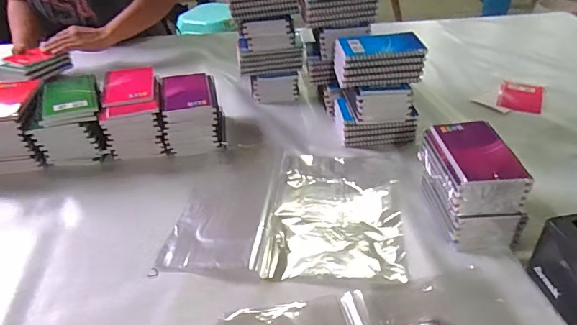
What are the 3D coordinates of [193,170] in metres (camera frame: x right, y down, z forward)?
(-0.161, 0.014, 0.730)

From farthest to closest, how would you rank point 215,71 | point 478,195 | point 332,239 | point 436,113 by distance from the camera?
point 215,71, point 436,113, point 332,239, point 478,195

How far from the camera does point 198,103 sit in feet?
2.33

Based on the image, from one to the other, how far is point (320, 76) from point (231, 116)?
0.19 metres

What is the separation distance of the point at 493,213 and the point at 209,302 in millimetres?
359

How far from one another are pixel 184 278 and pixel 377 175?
1.083 ft

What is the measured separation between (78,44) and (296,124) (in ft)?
1.79

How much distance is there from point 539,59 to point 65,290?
117.4 cm

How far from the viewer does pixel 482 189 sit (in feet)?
1.67

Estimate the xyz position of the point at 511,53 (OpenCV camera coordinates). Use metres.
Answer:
(0.599, -0.292, 1.161)

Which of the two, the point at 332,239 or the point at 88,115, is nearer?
the point at 332,239

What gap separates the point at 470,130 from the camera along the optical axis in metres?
0.59

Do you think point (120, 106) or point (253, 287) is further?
point (120, 106)

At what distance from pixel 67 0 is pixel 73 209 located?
64.4 centimetres

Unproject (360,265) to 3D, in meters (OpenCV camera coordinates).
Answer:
(0.092, 0.132, 0.553)

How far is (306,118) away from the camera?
0.85 m

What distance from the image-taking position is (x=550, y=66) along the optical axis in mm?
1089

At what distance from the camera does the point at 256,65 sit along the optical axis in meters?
0.86

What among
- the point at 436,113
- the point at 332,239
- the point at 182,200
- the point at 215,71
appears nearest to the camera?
the point at 332,239

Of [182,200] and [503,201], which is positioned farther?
[182,200]

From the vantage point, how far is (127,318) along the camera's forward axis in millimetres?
500

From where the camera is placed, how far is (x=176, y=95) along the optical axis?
729mm

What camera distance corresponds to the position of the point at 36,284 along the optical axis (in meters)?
0.55
